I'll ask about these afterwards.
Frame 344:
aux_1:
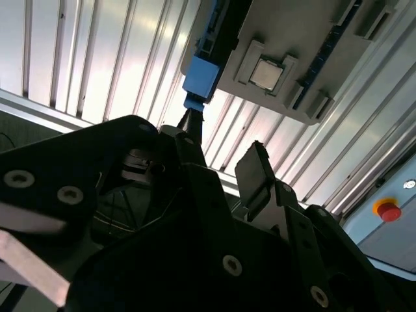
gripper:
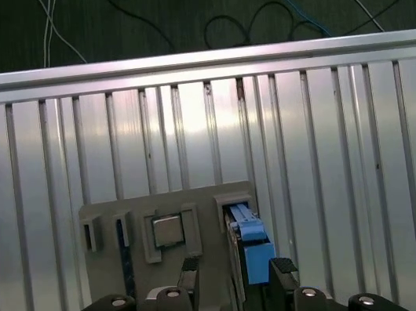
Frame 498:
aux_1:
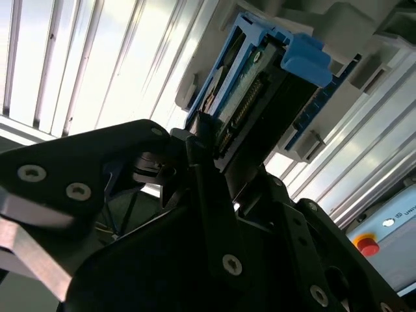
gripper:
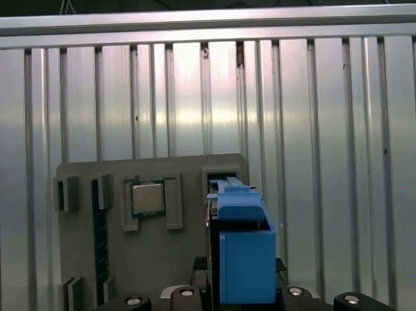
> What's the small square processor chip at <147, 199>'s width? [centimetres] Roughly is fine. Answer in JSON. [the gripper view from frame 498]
{"value_cm": 3}
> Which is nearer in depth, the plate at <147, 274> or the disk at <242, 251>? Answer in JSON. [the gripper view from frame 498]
{"value": "disk"}
